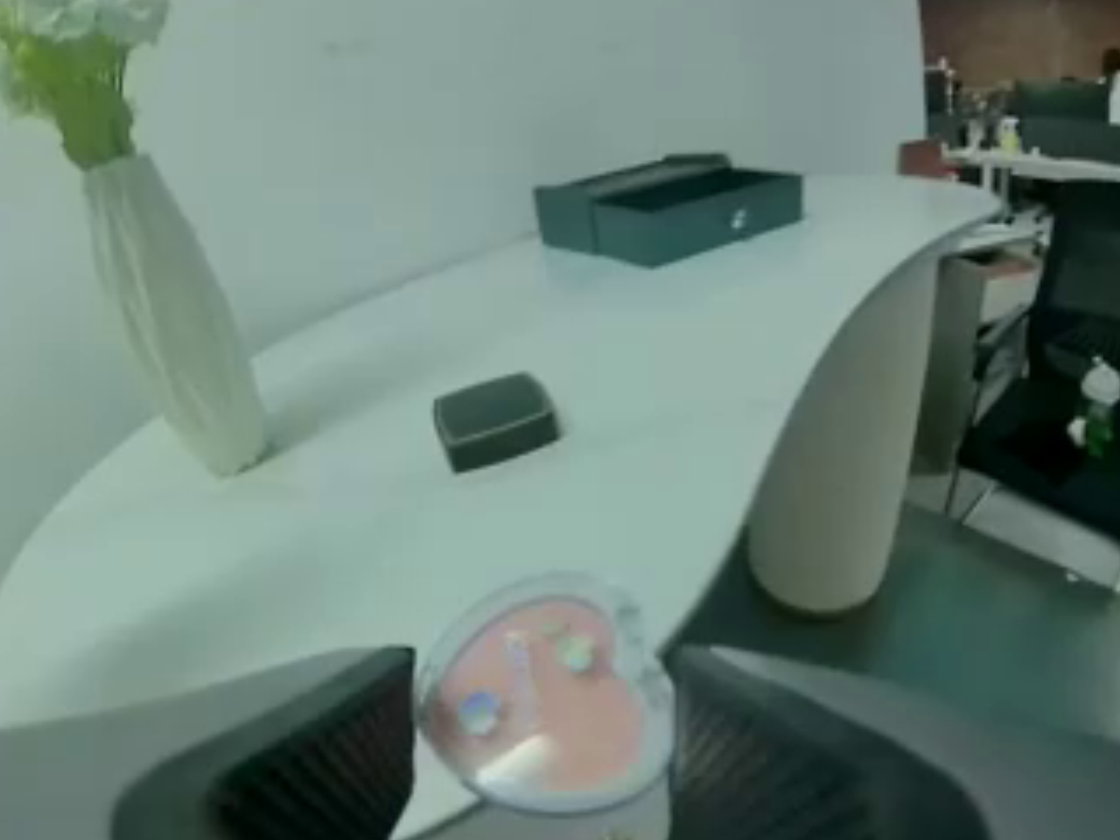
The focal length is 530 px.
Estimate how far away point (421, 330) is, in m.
0.510
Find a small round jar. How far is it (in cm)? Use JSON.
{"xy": [537, 740], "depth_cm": 10.3}
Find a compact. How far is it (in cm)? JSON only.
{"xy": [498, 425], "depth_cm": 28.1}
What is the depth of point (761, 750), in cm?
7.9
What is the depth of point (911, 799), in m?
0.050
